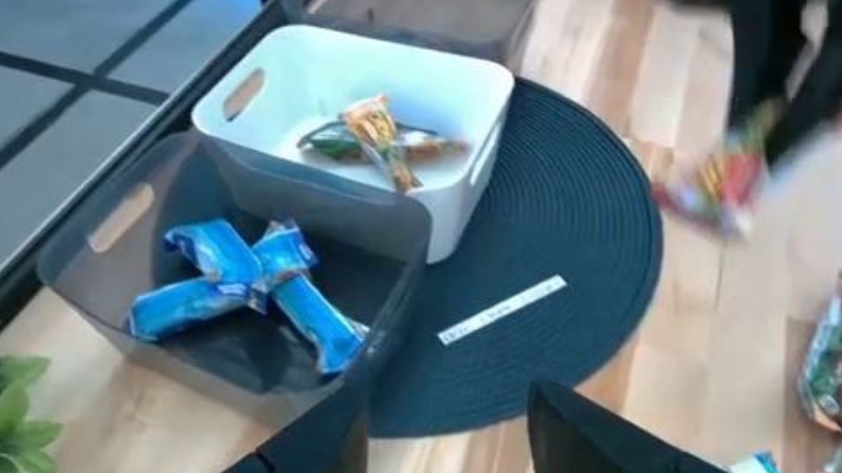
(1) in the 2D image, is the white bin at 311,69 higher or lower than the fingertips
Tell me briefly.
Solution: In the 2D image, the white bin at 311,69 appears higher than the fingertips.
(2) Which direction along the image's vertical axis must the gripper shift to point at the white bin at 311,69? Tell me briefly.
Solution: Needs to go up.
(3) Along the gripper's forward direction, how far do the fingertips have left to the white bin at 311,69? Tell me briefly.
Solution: Estimated 16.1 inches.
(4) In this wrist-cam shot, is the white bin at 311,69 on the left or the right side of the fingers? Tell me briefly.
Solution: Left, as far as I can tell.
